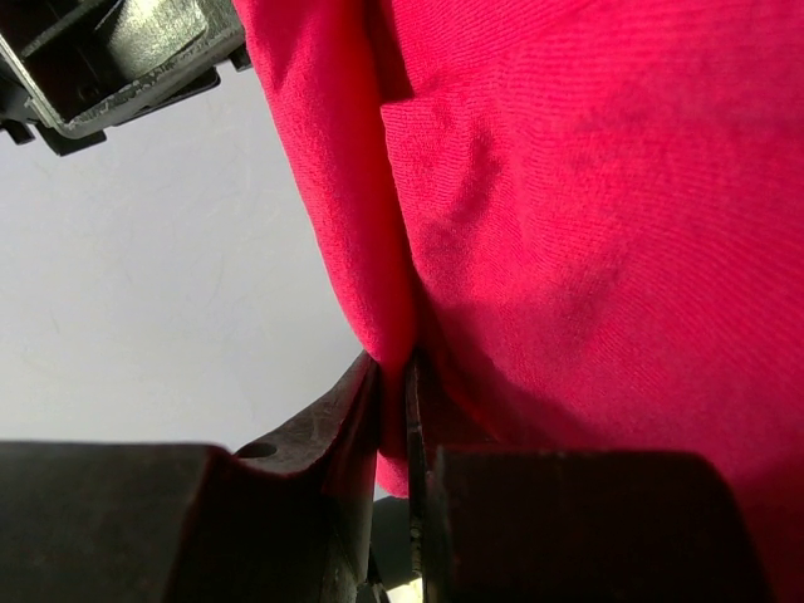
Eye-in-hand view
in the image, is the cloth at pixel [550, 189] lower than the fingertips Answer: No.
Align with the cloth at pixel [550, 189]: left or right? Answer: To center on the cloth, the arm must translate right.
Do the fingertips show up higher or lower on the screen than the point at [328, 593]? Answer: In the image, the fingertips appear higher than the point at [328, 593].
